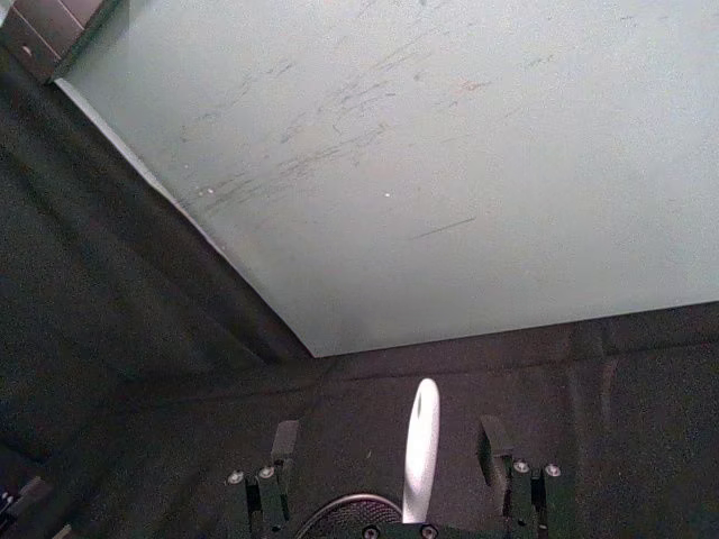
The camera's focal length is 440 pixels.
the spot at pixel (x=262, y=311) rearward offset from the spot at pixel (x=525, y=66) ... 45 centimetres.
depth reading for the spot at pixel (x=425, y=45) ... 55 centimetres.
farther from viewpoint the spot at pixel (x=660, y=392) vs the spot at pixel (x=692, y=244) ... The spot at pixel (x=692, y=244).
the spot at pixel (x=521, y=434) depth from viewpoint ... 32 centimetres.
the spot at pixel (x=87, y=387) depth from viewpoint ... 84 centimetres.
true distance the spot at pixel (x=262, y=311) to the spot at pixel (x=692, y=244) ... 78 centimetres.
